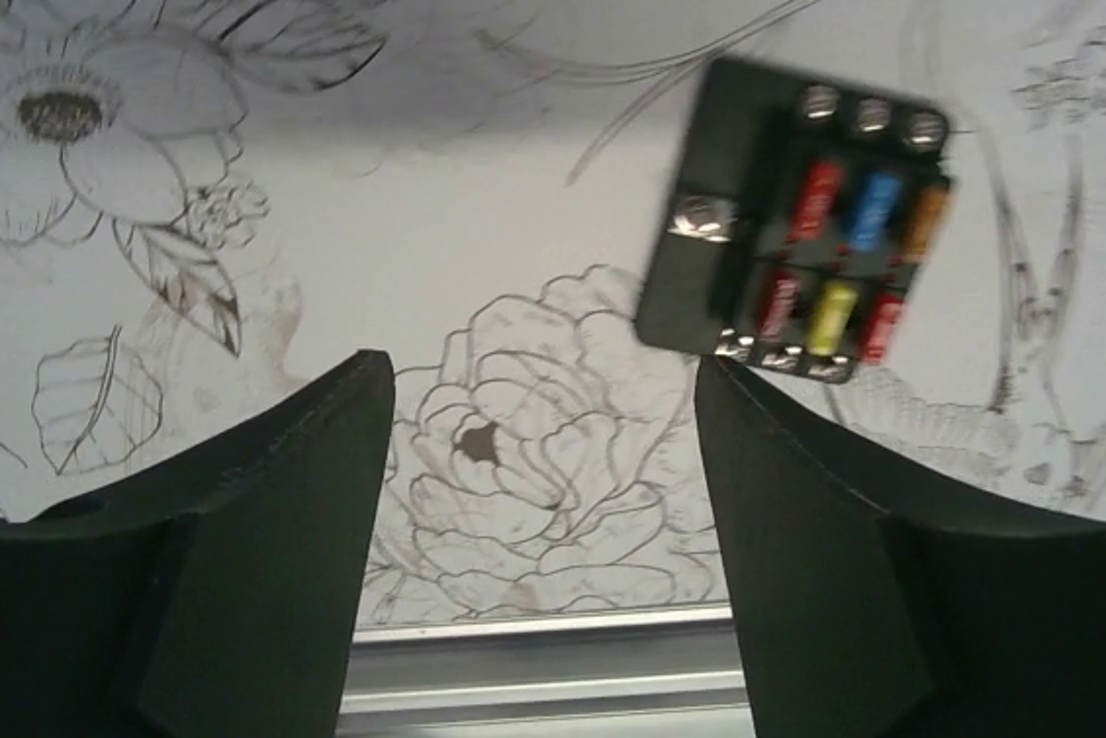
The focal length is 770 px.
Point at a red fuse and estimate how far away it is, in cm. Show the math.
Pixel: (821, 183)
Endpoints: (801, 239), (830, 162)
Size in the image = √((830 − 801)² + (239 − 162)²) = 82 px
Physical size ≈ 2.1 cm
Depth = focal length × physical size ÷ size in the image = 770 × 2.1 ÷ 82 = 19.7 cm
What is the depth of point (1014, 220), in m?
0.224
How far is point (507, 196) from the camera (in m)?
0.220
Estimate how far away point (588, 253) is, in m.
0.226
